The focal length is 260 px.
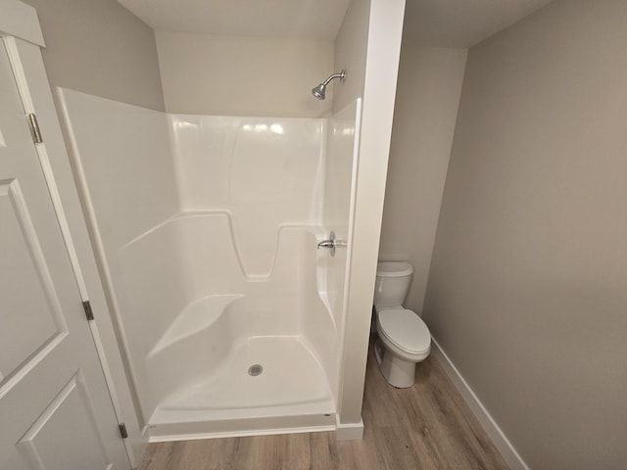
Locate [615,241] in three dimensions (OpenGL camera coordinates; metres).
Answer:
(1.06, -0.02, -0.91)

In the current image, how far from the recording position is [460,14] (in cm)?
123

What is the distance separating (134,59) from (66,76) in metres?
0.57

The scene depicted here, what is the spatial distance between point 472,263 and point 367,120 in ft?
3.90

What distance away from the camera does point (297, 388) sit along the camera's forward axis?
1.64 metres

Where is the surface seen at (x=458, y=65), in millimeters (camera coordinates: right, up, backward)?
(942, 1108, -1687)

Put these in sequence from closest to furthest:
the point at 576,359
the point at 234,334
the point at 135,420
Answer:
the point at 576,359, the point at 135,420, the point at 234,334

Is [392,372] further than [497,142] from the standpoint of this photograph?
Yes

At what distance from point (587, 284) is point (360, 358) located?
99cm

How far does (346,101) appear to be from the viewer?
4.27 ft

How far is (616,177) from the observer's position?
35.8 inches

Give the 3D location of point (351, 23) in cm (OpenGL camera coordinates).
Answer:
(18, 98, -121)

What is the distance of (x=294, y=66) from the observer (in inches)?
68.2

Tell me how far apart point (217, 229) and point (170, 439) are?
4.10 feet

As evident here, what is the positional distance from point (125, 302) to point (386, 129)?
4.56ft

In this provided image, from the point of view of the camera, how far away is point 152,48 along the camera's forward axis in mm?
1572

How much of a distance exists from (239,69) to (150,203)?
3.43ft

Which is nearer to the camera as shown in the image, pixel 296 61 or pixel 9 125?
pixel 9 125

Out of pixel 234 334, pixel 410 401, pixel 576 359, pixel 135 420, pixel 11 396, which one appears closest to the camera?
pixel 11 396

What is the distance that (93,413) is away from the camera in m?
1.05

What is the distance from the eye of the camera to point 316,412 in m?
1.45

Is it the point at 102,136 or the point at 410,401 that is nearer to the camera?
the point at 102,136

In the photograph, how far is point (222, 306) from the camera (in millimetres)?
1864
